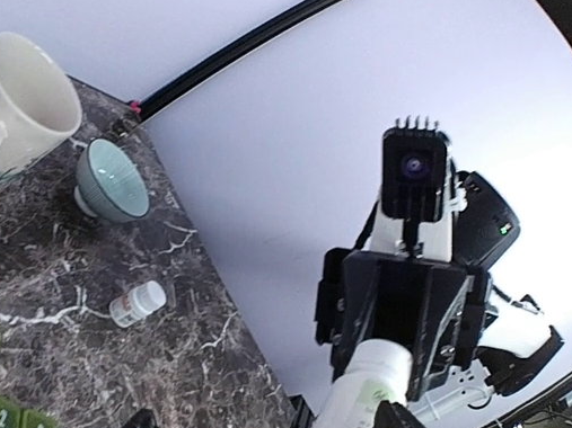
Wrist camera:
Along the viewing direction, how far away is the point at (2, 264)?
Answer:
10.6 inches, roughly.
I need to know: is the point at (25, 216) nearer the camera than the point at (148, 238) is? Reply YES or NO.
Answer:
YES.
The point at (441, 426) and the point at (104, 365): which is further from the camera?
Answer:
The point at (441, 426), I'd say.
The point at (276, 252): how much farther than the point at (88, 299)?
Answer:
Looks like 17.2 inches.
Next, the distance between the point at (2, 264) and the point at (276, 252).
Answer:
roughly 22.5 inches
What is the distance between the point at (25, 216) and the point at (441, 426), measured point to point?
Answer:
Roughly 33.6 inches.
